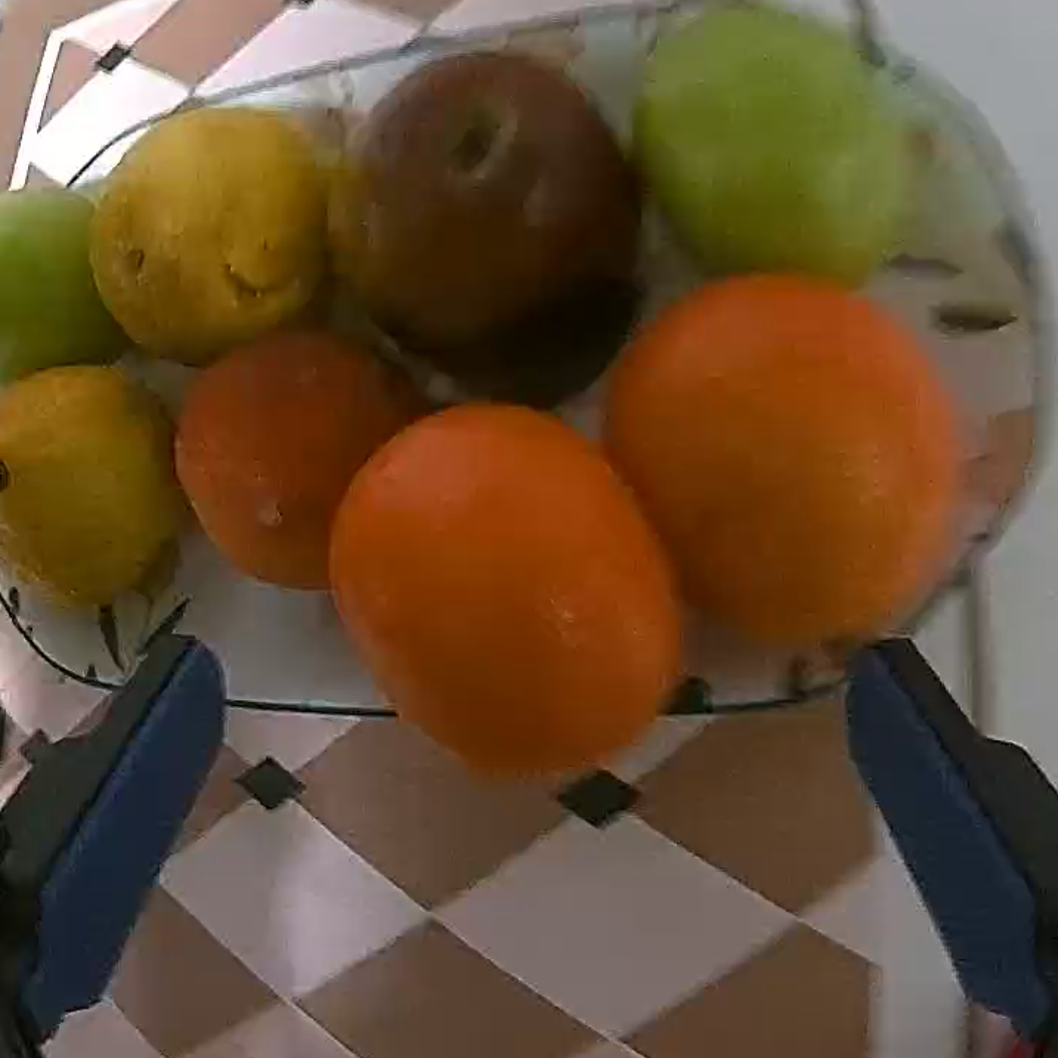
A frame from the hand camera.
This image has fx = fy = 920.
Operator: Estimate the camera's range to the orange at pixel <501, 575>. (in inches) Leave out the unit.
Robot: 5.0
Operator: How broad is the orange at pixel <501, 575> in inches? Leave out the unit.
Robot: 1.9
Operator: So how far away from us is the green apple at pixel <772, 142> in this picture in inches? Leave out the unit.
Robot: 6.1
